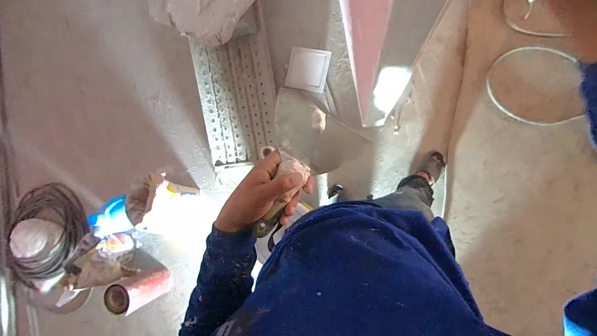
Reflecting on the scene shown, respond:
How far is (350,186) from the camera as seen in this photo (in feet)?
4.819

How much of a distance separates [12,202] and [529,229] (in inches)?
108.81

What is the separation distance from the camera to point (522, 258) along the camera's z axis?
131.5 centimetres

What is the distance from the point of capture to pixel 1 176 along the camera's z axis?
1649mm

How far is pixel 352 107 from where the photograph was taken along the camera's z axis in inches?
57.78

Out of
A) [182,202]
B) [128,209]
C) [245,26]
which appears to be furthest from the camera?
[182,202]

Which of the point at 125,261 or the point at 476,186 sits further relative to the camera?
the point at 125,261

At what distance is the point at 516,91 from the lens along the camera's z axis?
4.223ft

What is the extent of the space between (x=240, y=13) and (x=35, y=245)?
171.9 centimetres

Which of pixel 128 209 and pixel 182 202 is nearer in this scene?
pixel 128 209

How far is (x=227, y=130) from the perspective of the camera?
4.785 ft

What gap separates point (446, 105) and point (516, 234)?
2.387 ft

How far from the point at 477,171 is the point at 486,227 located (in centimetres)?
27.6

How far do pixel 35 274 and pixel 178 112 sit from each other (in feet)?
4.177

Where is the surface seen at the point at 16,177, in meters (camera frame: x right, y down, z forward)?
(-1.680, 0.056, 1.608)

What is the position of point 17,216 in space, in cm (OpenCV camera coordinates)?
(-168.6, 29.1, 162.2)

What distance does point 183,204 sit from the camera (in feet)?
5.101

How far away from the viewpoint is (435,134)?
1.379m

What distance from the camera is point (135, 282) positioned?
1384 millimetres

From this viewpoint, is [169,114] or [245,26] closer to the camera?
[245,26]

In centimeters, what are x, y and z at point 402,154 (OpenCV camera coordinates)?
(53.5, -6.7, 138.1)

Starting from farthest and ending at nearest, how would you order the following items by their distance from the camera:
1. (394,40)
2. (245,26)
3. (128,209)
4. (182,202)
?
(182,202)
(128,209)
(245,26)
(394,40)

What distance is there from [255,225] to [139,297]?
1.325 m
